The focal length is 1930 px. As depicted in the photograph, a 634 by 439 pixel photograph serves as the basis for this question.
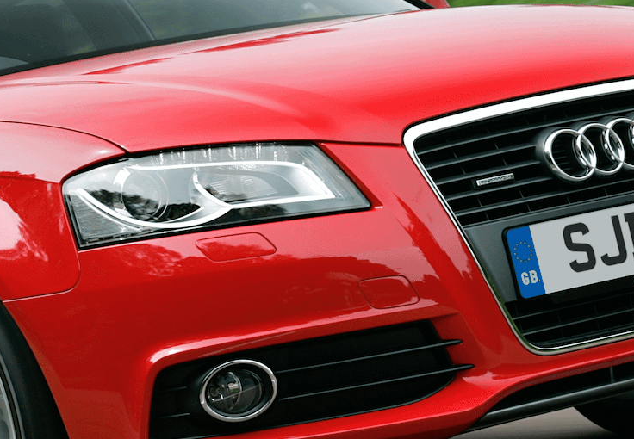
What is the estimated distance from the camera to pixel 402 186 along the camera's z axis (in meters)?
3.71

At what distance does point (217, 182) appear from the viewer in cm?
368

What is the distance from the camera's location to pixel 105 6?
5016 mm

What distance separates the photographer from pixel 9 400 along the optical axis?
388 cm

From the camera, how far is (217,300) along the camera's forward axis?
11.9 feet

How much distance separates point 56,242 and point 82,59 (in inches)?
39.7

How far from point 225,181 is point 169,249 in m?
0.17

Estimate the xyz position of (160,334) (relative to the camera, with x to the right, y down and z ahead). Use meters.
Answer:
(-0.30, 0.22, 3.64)

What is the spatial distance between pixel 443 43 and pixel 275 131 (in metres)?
0.60

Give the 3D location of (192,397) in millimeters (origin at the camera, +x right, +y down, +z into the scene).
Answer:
(-238, 341, 3678)

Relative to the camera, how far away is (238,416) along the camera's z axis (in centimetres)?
369

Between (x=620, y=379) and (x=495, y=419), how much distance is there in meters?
0.30

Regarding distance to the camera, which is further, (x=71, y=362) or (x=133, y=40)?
(x=133, y=40)

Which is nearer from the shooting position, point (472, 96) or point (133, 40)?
point (472, 96)

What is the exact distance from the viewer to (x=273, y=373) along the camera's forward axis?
3.68m

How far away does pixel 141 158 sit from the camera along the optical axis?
3.69 m

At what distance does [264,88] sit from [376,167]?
1.09 feet

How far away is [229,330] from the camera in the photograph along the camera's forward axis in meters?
3.63

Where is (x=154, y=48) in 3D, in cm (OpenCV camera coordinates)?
(-39, -42, 467)

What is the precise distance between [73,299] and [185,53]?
89 cm

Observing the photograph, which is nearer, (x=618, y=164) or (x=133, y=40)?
(x=618, y=164)
